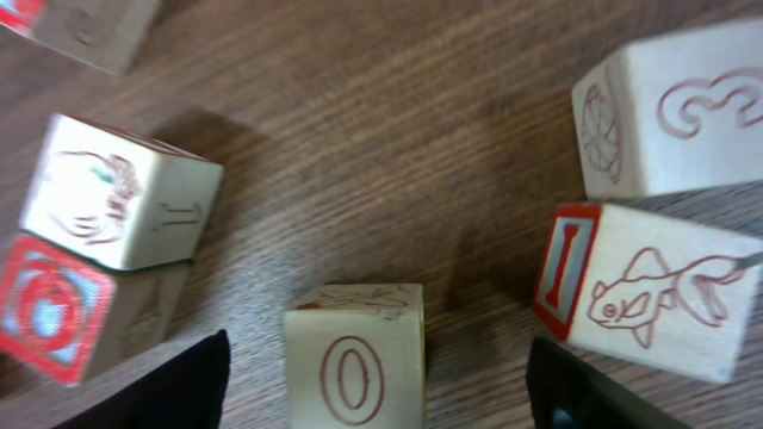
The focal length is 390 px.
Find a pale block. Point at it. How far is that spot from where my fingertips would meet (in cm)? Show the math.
Where the fingertips would meet: at (376, 355), depth ~ 9.5 cm
Pale block: at (353, 323), depth ~ 8.1 cm
Forward = object depth - fingertip depth = 8.1 - 9.5 = -1.4 cm
Right of the fingertips ~ -0.5 cm
Down from the fingertips ~ -1.2 cm
Distance = sqrt(forward**2 + right**2 + down**2) = sqrt((-1.4)**2 + (-0.5)**2 + (-1.2)**2) = 1.9 cm
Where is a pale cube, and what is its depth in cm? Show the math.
Pixel: (669, 100)
Opposite edges: (664, 36), (685, 189)
Size in the image = sqrt((685 - 664)**2 + (189 - 36)**2) = 154 px
Physical size ~ 3.0 cm
Depth = focal length * physical size / size in the image = 390 * 3.0 / 154 = 7.6 cm
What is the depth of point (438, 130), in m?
0.111
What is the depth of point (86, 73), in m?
0.125
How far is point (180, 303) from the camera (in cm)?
12.2
